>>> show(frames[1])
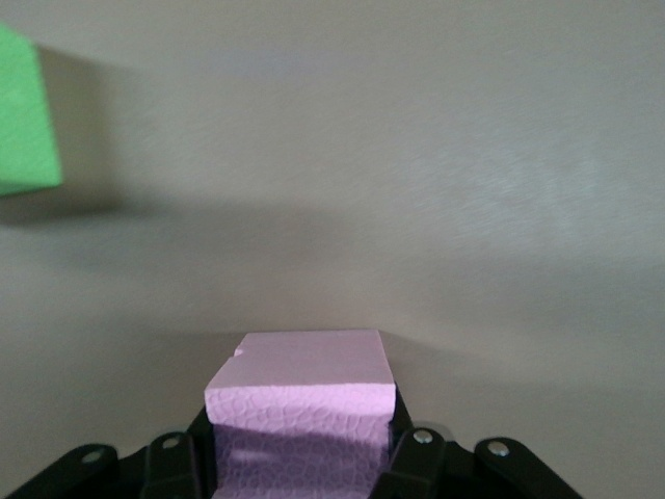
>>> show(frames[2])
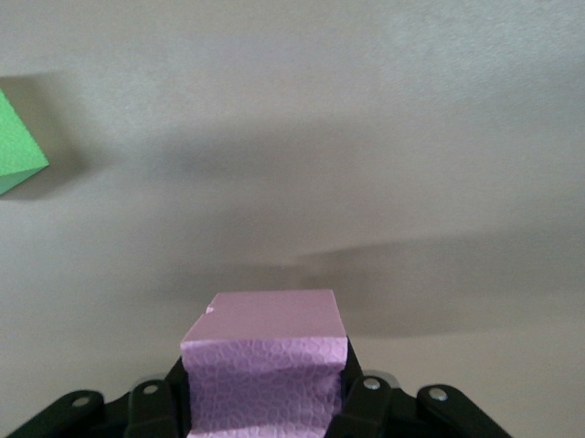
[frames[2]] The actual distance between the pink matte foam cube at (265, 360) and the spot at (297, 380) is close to 1.3 centimetres.
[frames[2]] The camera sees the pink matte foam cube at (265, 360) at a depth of 11.8 centimetres.
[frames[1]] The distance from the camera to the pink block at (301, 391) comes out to 12.0 centimetres.
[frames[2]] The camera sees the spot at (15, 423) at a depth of 32.6 centimetres.
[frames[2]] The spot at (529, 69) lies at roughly 17.5 centimetres from the camera.
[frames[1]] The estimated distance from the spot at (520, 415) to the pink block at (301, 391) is 12.0 centimetres.
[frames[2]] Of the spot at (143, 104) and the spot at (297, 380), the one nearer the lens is the spot at (297, 380).
